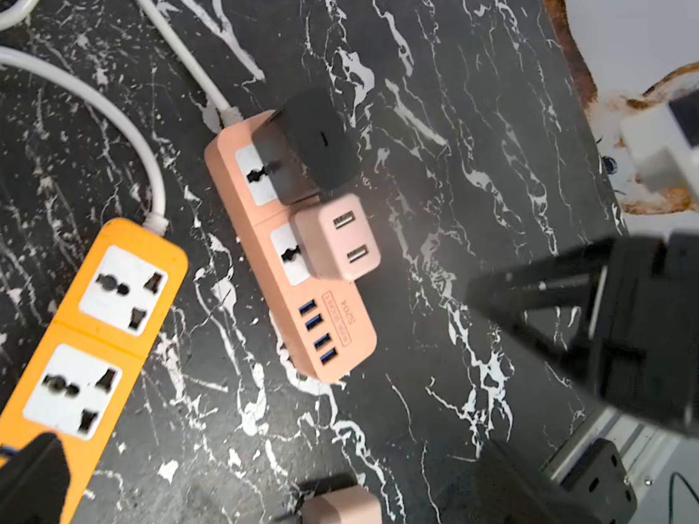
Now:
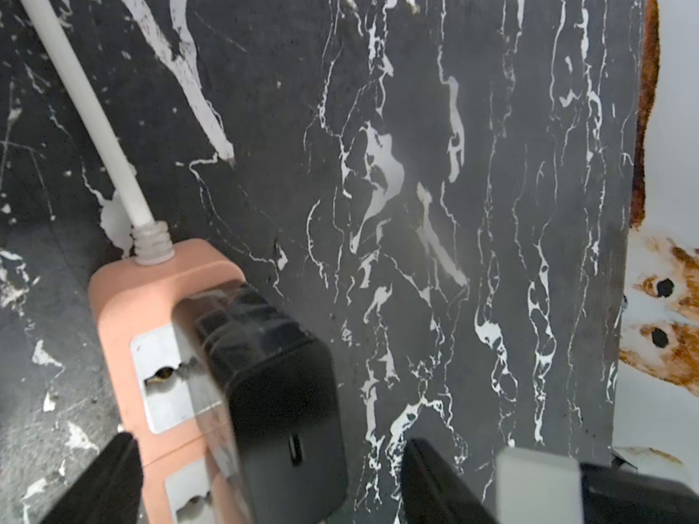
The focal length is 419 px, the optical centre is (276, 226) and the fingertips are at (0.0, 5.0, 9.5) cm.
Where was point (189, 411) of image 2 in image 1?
[274, 194]
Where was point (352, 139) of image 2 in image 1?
[331, 58]
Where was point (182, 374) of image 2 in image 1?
[265, 172]
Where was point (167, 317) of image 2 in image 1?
[250, 139]
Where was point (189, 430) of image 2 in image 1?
[277, 205]
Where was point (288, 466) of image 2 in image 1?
[321, 146]
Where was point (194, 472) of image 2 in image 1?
[285, 231]
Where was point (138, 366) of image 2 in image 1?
[241, 166]
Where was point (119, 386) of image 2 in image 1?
[234, 177]
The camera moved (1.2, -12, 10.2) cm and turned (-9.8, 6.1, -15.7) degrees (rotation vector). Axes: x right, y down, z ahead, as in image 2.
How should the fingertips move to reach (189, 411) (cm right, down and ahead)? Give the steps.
Match in image 1: (274, 194)
Lens distortion: small
Without the rotation = (274, 194) rotated by (9.8, -6.1, 15.7) degrees = (248, 115)
Disparity in y = 115 - 411 = -296 px
Pixels from centre = 115 - 226 = -111 px
Depth = (focal length * move down - pixels from centre * move ahead) / disparity = (419 * (-12) - (-111) * 10.2) / (-296) = (-5028 - (-1132.2)) / (-296) = -3895.8 / (-296) = 13.2 cm
Right of the camera: about -2.7 cm
Down from the camera: about 5.5 cm
From the fingertips = (right, down, depth) - fingertips = (-2.7, 5.5, 13.2) - (0.0, 5.0, 9.5) = (-2.7, 0.5, 3.7) cm
Between the fingers? no
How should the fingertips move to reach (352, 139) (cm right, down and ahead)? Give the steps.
Match in image 1: (331, 58)
Lens distortion: small, but non-square pixels can throw off triangulation
Depth: about 19.1 cm
Right of the camera: about 3.5 cm
Down from the camera: about -3.7 cm
From the fingertips = (right, down, depth) - fingertips = (3.5, -3.7, 19.1) - (0.0, 5.0, 9.5) = (3.5, -8.7, 9.6) cm
Between the fingers? no
